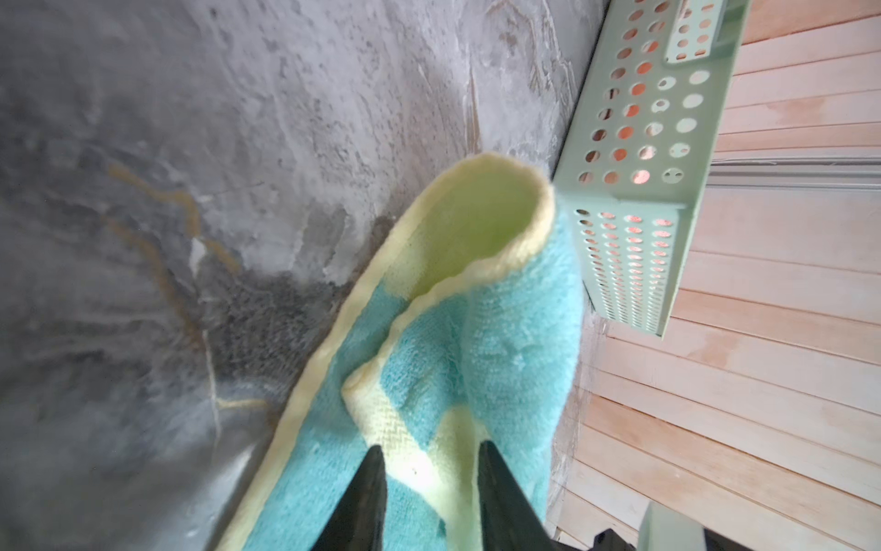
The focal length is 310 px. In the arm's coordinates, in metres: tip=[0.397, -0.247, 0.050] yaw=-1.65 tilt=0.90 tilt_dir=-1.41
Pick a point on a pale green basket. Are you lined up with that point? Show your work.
Pale green basket: at (640, 140)
Where the gripper would land if lowered straight down: (381, 430)
Offset right in the picture ~ 0.177 m
Offset up in the picture ~ 0.101 m
Picture right, in the arm's axes = (cos(yaw), sin(yaw)) = (cos(-1.65), sin(-1.65)) = (-0.079, -0.997)
Picture up, in the arm's axes = (-sin(yaw), cos(yaw)) = (0.997, -0.079)
Move = offset right * picture right + offset up * picture up = 0.177 * (-0.079, -0.997) + 0.101 * (0.997, -0.079) = (0.087, -0.184) m
New position = tip + move = (0.397, -0.247) + (0.087, -0.184) = (0.484, -0.431) m
Length of the move = sqrt(0.087**2 + (-0.184)**2) = 0.204 m
Lined up (within 0.02 m)? 0.204 >= 0.02, so no
